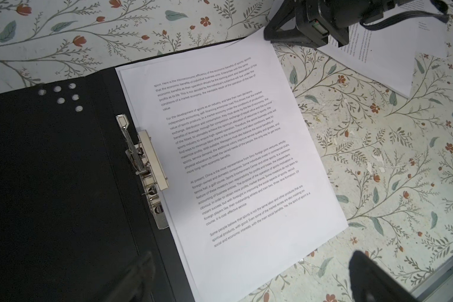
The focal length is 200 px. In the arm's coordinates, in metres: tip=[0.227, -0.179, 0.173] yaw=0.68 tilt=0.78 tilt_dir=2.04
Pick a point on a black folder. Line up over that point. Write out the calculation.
Black folder: pixel (44, 171)
Where the gripper would land: (222, 233)
Error right in the image ≈ -0.197 m
Error up in the image ≈ 0.064 m
Image right, in the arm's axes = (cos(yaw), sin(yaw)) = (cos(0.68), sin(0.68)) = (0.778, 0.629)
Image up, in the arm's axes = (-sin(yaw), cos(yaw)) = (-0.629, 0.778)
Move = error right × image right + error up × image up = -0.197 × (0.778, 0.629) + 0.064 × (-0.629, 0.778) = (-0.194, -0.074) m
New position = tip + move = (0.227, -0.179) + (-0.194, -0.074) = (0.033, -0.253) m
Distance to move = √((-0.194)² + (-0.074)²) = 0.208 m
Lined up already (within 0.02 m)? 0.208 ≥ 0.02, so no
